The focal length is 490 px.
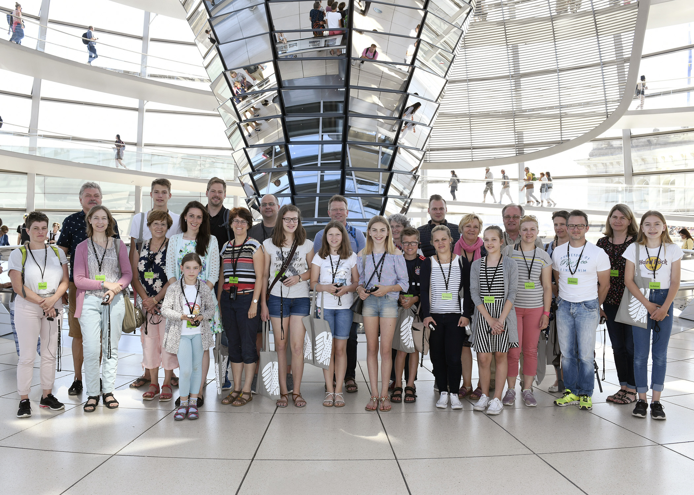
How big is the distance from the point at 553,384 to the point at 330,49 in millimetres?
5778

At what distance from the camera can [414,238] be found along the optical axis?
501 cm

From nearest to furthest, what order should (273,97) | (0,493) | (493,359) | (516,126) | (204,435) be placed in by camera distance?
(0,493)
(204,435)
(493,359)
(273,97)
(516,126)

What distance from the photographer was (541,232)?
1953cm

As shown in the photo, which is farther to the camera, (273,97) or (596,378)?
(273,97)

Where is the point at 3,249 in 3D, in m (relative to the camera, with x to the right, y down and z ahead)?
(-7.34, 0.04, 10.40)

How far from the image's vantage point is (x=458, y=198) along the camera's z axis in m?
21.7

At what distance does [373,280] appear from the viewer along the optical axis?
4.67 metres

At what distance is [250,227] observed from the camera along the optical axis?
16.7 feet

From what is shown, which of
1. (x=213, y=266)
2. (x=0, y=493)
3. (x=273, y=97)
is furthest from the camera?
(x=273, y=97)

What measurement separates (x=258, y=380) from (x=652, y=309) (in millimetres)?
3725

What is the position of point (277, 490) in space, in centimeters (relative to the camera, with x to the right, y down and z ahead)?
(-43, 149, 300)

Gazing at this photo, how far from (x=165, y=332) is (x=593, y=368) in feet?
13.2

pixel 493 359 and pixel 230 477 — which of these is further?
pixel 493 359

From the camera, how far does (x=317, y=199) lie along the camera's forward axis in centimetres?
816

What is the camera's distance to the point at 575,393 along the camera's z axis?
484 centimetres

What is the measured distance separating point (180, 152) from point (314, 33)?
18.1 meters

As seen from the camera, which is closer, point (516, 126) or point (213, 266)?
point (213, 266)

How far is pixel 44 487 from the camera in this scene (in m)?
3.03

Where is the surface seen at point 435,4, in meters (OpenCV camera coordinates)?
(1.45, -3.96, 7.95)

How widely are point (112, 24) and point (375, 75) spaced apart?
23.7m

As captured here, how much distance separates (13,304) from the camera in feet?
21.6

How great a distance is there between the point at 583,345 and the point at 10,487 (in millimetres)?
4680
